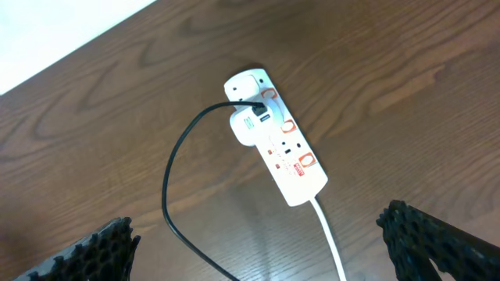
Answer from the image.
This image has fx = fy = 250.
Input: Is the socket near (278, 140) left or right of the robot hand? Answer in JSON.
Output: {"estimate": "right"}
